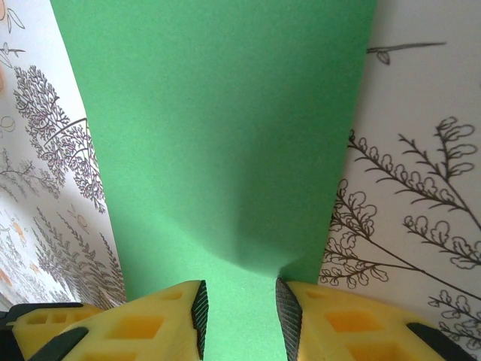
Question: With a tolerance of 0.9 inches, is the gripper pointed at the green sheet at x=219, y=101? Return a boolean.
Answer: false

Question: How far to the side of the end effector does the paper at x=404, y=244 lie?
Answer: 3.5 centimeters to the right.

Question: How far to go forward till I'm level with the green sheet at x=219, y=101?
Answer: 0.7 centimeters in the pointing direction.

